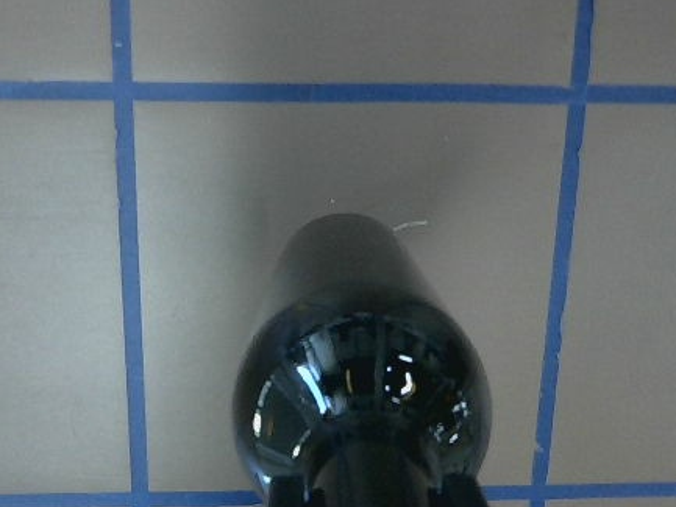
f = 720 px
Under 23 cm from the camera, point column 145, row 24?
No.
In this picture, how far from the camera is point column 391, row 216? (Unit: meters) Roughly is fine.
0.40 m.
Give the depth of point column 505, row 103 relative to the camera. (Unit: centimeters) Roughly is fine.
39 cm.
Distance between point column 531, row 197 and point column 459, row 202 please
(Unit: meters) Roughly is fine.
0.04 m.
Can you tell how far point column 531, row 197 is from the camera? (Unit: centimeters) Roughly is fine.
40 cm.
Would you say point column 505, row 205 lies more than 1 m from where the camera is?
No.
